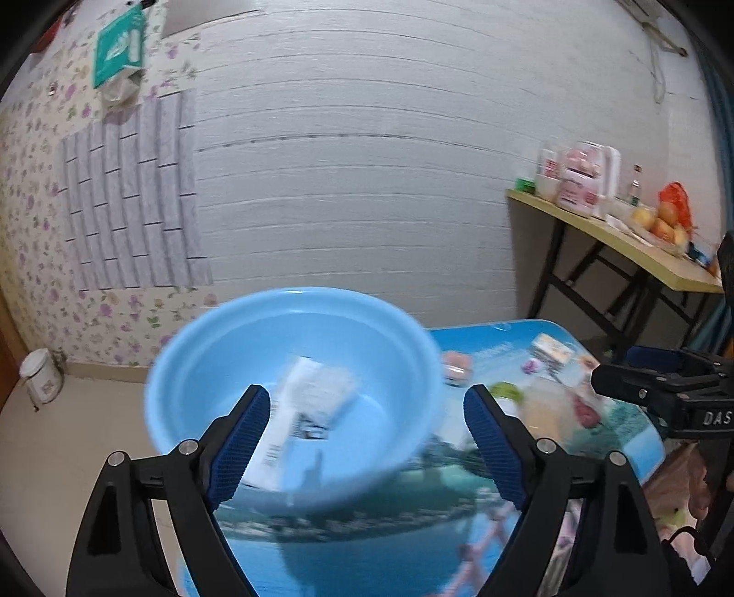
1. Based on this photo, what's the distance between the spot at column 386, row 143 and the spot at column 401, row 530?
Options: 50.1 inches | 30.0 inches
30.0 inches
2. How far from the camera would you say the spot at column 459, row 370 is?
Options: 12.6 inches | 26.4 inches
12.6 inches
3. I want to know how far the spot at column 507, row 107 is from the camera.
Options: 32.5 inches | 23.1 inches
23.1 inches
